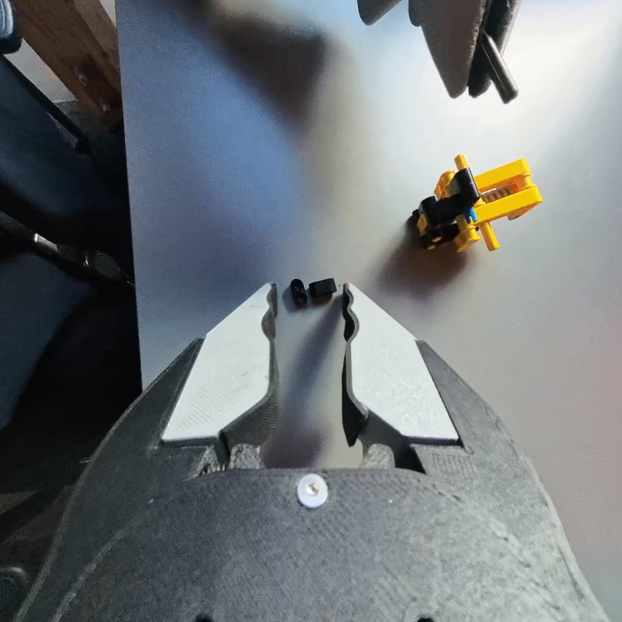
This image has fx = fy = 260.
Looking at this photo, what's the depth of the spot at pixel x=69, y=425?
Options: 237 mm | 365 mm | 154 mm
237 mm
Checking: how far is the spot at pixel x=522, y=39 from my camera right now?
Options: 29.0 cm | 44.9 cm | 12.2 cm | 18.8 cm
18.8 cm
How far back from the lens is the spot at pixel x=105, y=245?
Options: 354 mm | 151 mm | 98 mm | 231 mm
231 mm
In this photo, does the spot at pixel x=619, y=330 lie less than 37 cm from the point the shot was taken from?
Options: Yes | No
Yes
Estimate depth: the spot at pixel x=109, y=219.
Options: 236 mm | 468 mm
236 mm
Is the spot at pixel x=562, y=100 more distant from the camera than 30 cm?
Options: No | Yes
No
